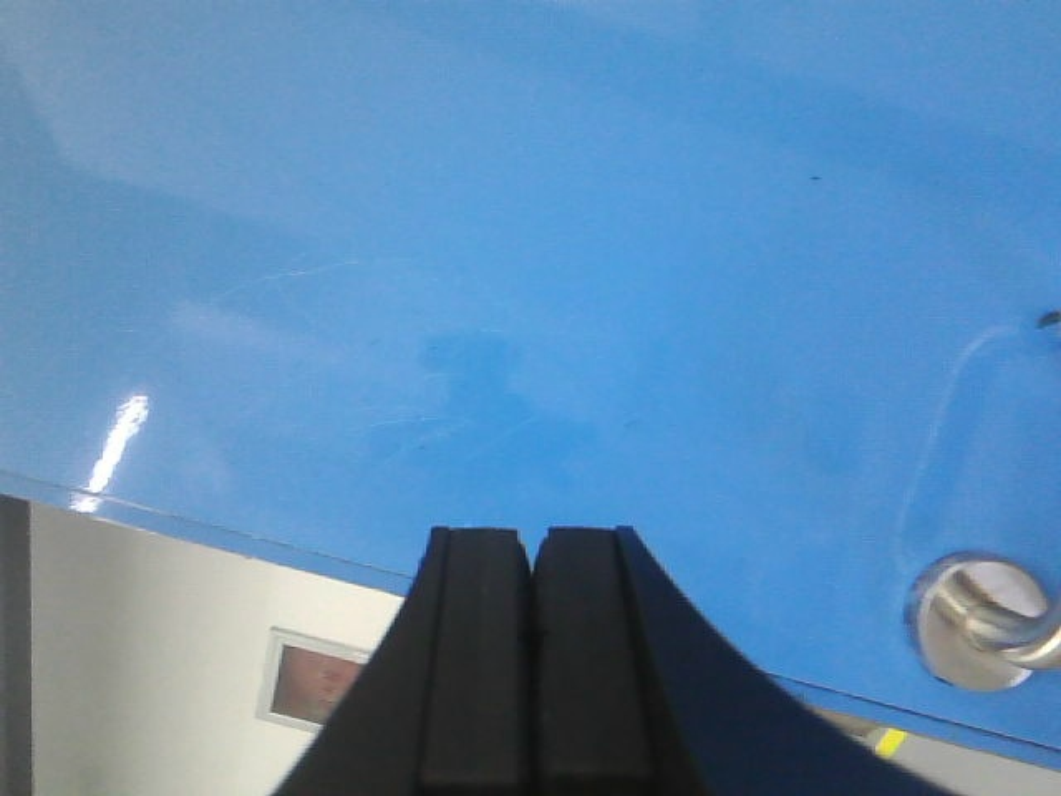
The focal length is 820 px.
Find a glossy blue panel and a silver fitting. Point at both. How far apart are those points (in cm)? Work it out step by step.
Glossy blue panel: at (531, 251), depth ≈ 27.4 cm
Silver fitting: at (993, 617), depth ≈ 26.2 cm
Gap across the image ≈ 18.7 cm
Depth gap = 27.4 − 26.2 = 1.2 cm
Total distance = √(gap across the image² + depth gap²) = √(18.7² + 1.2²) = 18.7 cm
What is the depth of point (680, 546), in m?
0.277
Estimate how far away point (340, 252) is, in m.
0.269
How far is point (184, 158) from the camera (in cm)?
27.3
